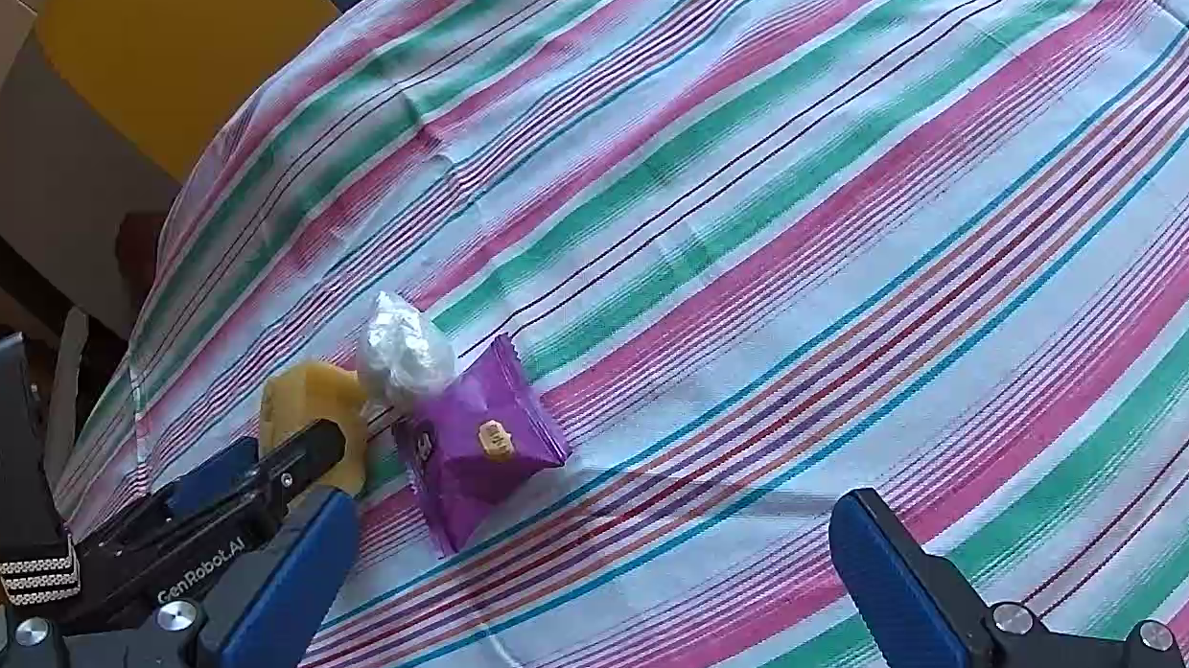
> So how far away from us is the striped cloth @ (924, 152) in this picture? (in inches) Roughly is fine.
7 inches
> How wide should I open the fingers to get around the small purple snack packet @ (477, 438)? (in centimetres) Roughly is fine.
5 centimetres
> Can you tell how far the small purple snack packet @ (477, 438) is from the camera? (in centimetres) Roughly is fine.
19 centimetres
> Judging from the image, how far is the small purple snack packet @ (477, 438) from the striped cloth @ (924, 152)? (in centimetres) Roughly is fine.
18 centimetres
